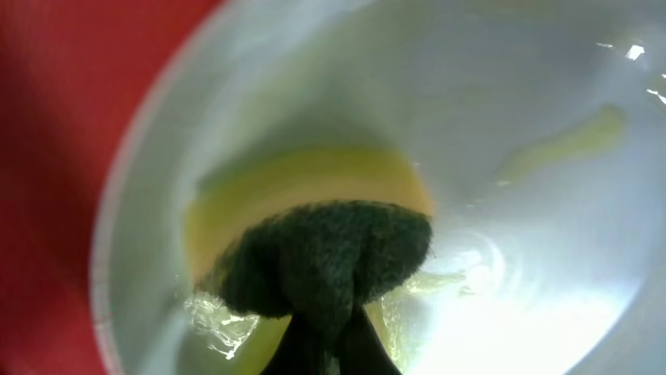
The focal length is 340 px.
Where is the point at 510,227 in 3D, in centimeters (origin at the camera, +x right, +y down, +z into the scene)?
(5.4, 1.2, 10.3)

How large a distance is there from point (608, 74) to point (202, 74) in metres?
0.105

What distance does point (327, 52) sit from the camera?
0.081 meters

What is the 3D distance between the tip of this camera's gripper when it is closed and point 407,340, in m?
0.035

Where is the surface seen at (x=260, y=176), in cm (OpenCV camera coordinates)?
(-2.0, -0.3, 9.1)

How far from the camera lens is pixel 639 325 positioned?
119 mm

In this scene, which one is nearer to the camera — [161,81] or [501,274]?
[161,81]

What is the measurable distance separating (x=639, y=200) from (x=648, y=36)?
4.8 centimetres

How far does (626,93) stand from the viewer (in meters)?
0.092

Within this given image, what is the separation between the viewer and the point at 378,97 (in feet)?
0.285

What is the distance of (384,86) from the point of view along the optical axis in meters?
0.086

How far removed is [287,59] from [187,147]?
0.033 m

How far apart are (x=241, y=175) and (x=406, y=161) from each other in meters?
0.045

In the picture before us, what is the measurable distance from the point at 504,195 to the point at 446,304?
0.131ft

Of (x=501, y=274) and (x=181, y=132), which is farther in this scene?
(x=501, y=274)

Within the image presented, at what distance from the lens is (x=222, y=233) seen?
0.309 ft

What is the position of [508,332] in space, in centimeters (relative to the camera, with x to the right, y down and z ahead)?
(6.0, 5.0, 11.5)

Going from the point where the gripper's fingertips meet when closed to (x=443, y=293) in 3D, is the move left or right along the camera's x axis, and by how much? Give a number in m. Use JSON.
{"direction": "right", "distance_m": 0.036}

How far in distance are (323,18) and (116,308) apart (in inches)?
3.87

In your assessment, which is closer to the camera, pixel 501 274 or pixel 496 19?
pixel 496 19

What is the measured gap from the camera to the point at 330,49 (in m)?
0.081

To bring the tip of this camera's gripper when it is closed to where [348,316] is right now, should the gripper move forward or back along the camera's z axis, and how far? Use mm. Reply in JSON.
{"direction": "back", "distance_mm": 20}

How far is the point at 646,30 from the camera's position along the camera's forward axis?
8.7 cm

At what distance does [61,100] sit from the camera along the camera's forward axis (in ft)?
0.259

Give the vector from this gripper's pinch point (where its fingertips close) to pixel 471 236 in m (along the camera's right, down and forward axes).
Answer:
(0.043, -0.019, 0.009)
